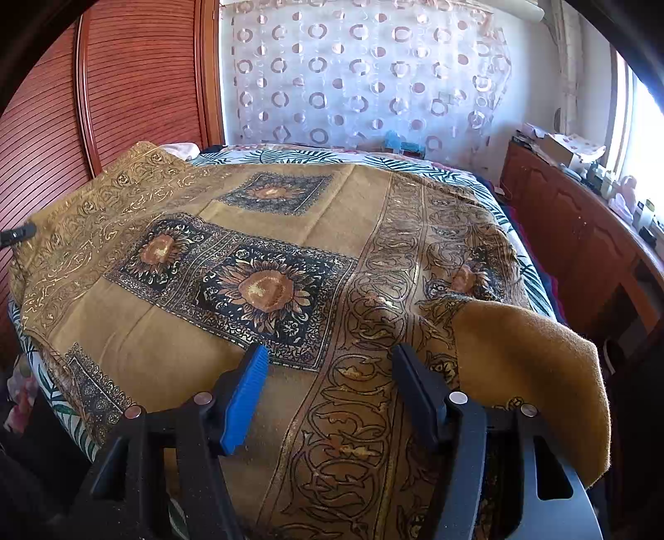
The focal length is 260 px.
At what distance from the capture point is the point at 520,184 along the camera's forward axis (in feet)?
4.485

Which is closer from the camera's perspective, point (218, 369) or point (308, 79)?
point (218, 369)

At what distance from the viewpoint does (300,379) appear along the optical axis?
109mm

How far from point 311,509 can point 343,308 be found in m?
0.098

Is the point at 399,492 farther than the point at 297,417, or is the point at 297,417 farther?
the point at 297,417

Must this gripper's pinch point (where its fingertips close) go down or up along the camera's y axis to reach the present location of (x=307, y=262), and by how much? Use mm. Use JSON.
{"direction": "up", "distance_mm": 51}

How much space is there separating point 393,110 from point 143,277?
2.023 m

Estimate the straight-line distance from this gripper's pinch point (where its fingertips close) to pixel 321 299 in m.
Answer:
0.032

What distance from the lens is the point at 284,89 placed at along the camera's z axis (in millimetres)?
1597

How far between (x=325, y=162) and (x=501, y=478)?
40.0 cm

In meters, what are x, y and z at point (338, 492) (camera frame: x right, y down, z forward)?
(0.003, 0.074, 0.072)

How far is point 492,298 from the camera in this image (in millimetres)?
137

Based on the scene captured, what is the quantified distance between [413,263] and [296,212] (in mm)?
111

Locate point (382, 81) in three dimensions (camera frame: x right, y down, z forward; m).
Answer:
(0.384, -1.488, 1.437)

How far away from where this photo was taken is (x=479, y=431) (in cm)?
5.6

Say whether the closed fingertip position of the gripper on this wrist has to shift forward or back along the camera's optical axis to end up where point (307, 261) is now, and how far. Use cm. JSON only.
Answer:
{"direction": "forward", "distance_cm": 3.9}

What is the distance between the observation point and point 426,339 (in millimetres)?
119

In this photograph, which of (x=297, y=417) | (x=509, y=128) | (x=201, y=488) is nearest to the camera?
(x=201, y=488)

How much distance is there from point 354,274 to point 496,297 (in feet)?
0.304

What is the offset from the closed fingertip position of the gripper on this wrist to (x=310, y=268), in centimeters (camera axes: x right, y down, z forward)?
(-1.3, -4.7, 3.2)

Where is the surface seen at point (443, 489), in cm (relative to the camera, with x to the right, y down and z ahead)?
(2.6, 4.7, 4.2)

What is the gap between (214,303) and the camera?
0.138 meters

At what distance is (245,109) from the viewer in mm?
1767

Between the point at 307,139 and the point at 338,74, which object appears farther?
the point at 307,139

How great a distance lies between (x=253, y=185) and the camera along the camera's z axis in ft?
0.873

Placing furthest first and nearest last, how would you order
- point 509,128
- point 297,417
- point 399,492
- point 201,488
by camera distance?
point 509,128
point 297,417
point 399,492
point 201,488
